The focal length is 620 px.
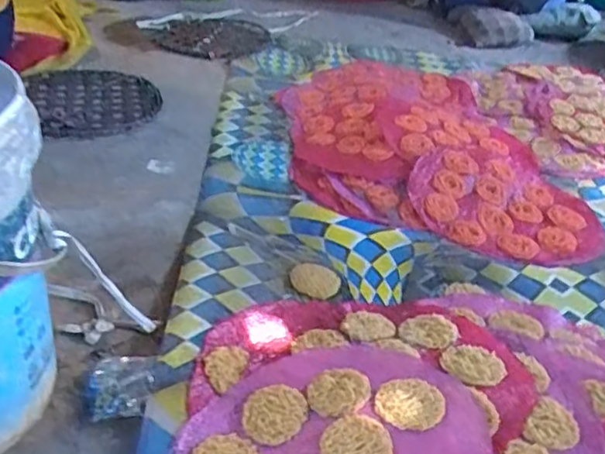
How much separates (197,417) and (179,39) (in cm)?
126.9

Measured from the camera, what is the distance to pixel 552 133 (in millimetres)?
1441

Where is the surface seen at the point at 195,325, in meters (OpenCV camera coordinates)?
(-0.141, 0.130, 0.819)

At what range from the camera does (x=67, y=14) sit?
5.238ft

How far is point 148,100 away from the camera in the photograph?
1.417m

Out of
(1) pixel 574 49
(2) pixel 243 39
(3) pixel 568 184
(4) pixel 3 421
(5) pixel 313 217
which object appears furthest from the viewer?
(1) pixel 574 49

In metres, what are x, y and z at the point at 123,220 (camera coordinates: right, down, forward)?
(-0.306, -0.011, 1.062)

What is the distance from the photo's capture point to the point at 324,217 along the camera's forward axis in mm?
1080

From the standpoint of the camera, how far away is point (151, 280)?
3.070ft

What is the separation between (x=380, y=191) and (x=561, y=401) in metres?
0.525

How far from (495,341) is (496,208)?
0.385 metres

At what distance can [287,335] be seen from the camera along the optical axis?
0.848m

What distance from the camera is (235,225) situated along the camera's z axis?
3.454 ft

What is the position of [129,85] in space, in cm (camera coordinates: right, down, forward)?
(-40.1, -32.8, 143.9)

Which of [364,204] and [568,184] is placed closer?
[364,204]

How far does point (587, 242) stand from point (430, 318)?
41.8 centimetres

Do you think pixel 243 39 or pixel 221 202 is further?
pixel 243 39

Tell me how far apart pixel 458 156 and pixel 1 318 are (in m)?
0.902

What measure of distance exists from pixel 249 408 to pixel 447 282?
40.8cm

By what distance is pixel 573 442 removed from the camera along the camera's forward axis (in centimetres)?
69.7

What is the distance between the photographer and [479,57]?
1.942 m

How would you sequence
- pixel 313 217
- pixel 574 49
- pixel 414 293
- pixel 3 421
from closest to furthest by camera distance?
pixel 3 421 → pixel 414 293 → pixel 313 217 → pixel 574 49

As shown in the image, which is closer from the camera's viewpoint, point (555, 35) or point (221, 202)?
point (221, 202)
